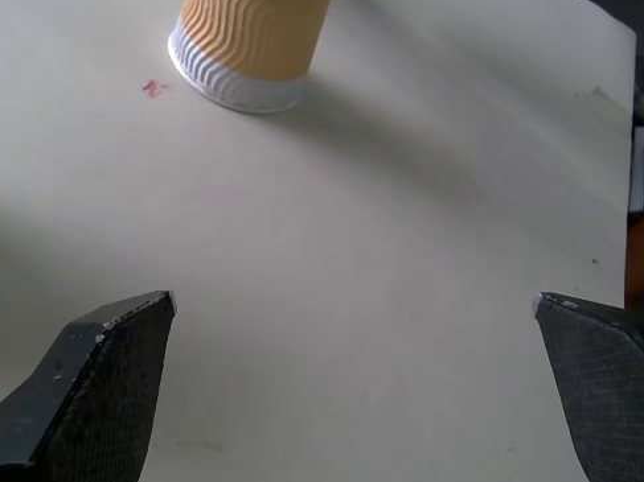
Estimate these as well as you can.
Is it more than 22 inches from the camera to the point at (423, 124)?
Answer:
nope
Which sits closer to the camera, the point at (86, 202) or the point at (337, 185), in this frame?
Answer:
the point at (86, 202)
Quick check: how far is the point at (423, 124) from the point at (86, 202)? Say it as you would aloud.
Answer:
eight inches
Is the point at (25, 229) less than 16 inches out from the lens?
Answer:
yep
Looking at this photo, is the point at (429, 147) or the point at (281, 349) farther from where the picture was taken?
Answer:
the point at (429, 147)
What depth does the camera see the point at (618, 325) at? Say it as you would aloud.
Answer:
three inches
